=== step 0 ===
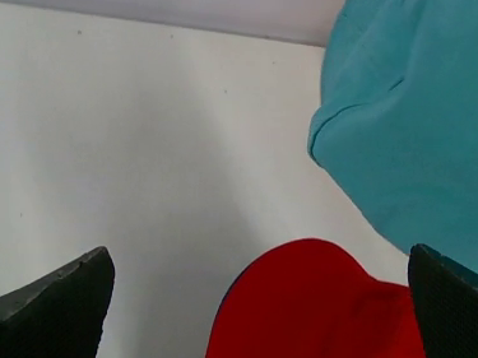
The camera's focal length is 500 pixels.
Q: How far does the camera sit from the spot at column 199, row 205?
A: 53.3 cm
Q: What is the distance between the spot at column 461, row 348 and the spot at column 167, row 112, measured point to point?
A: 48.4 cm
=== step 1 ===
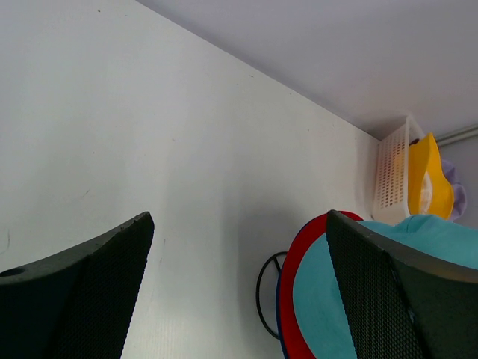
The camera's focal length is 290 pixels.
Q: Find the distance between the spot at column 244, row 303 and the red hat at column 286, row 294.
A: 11.1 cm
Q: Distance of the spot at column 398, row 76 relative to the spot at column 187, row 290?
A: 61.6 cm
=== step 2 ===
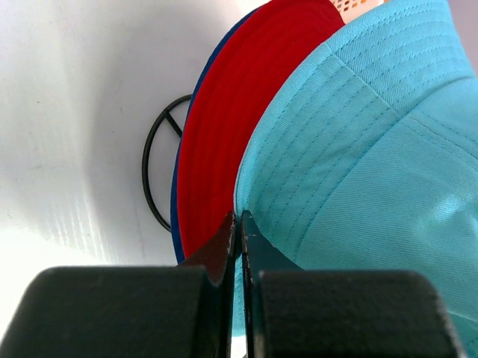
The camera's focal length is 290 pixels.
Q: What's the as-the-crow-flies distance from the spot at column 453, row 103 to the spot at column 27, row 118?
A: 26.8 cm
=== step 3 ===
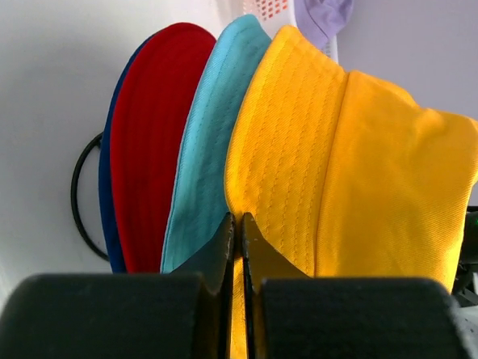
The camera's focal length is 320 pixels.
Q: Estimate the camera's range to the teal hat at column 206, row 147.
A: 15.0 cm
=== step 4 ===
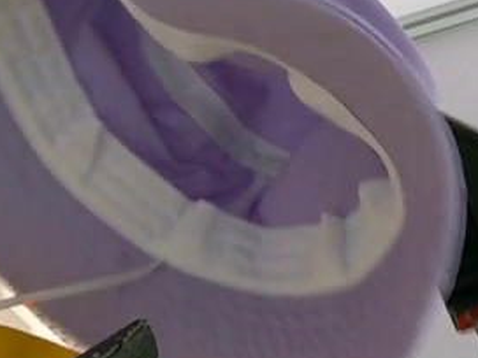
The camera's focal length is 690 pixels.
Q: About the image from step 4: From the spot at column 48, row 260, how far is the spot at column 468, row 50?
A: 83.1 cm
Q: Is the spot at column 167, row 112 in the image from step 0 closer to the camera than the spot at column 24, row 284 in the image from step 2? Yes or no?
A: No
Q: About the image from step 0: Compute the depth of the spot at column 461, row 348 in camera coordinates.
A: 10.6 cm
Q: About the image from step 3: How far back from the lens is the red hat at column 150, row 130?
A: 18.5 cm
